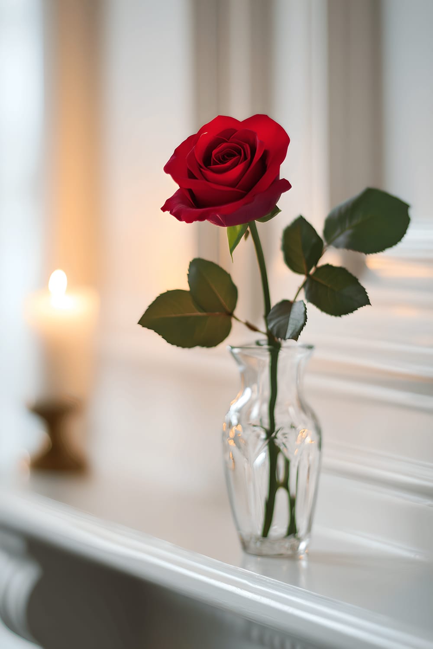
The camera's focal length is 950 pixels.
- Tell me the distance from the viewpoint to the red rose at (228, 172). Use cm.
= 58.4
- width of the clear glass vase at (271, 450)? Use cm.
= 6.7
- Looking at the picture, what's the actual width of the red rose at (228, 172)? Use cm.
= 9.1
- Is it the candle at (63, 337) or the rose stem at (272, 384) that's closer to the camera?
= rose stem
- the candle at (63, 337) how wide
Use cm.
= 5.9
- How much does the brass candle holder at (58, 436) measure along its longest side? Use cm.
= 7.5
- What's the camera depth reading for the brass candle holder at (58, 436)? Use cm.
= 95.9
